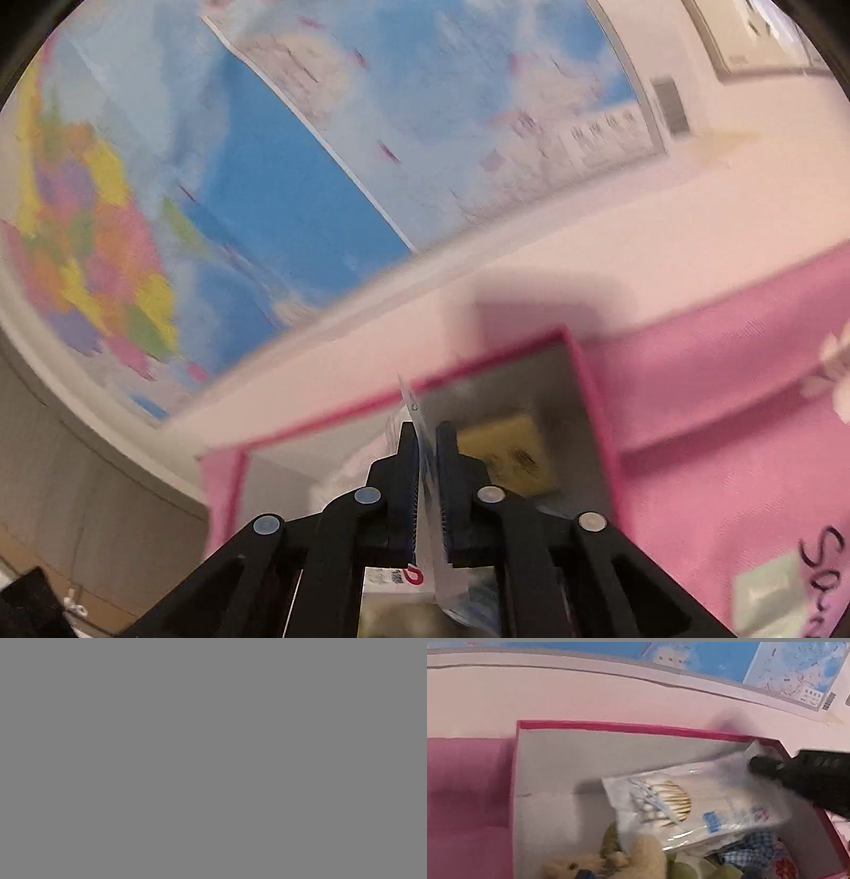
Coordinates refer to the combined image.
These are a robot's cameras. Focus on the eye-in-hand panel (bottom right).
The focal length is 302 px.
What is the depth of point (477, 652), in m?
0.217
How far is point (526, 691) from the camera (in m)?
0.264
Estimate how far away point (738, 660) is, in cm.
28.7
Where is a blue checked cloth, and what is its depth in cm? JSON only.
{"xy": [752, 850], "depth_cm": 28.9}
